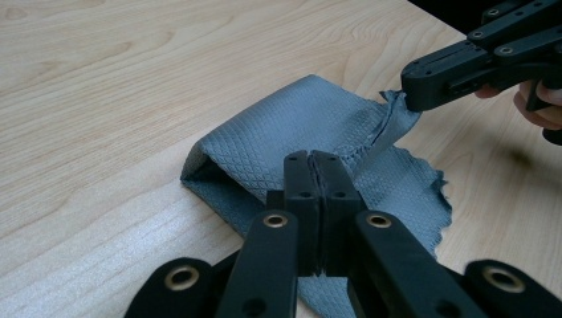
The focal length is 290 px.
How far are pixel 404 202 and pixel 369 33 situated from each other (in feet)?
0.70

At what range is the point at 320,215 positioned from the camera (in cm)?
7.9

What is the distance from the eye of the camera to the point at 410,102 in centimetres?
15.5

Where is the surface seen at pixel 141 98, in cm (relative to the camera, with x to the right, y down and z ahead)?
(-8.7, -3.8, 17.8)

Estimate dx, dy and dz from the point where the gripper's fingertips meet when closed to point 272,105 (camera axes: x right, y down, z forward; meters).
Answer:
(-0.014, -0.035, 0.033)

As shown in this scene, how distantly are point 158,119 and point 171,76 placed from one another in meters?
0.04

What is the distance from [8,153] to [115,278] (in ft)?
0.28

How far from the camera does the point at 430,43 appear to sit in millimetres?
338

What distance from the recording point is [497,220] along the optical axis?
191 millimetres

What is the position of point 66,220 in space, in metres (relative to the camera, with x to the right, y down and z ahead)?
(-0.094, 0.027, 0.126)

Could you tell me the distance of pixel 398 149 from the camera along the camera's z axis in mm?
203

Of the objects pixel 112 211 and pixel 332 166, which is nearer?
pixel 332 166

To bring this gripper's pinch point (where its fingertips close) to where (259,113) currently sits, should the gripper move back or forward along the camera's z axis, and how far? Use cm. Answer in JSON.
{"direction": "forward", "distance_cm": 2.2}

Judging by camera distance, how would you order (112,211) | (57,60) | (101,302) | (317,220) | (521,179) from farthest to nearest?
1. (521,179)
2. (57,60)
3. (112,211)
4. (101,302)
5. (317,220)

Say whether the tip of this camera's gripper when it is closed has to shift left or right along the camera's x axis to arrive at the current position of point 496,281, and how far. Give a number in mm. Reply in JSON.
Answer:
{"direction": "right", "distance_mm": 31}

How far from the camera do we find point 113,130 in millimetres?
159

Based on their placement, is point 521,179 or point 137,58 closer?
point 137,58

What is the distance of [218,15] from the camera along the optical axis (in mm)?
257

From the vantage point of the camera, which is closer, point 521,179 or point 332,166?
point 332,166

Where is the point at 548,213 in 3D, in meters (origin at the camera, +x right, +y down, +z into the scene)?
(0.194, 0.040, 0.207)

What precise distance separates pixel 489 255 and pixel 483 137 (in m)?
0.12

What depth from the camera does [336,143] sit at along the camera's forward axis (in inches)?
5.34

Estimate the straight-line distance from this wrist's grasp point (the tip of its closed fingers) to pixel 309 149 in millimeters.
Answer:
24

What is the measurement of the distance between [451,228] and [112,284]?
18.4cm

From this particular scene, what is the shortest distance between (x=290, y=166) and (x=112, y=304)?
9.0 centimetres

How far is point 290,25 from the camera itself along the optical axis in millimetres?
278

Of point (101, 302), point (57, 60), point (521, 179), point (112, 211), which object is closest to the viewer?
point (101, 302)
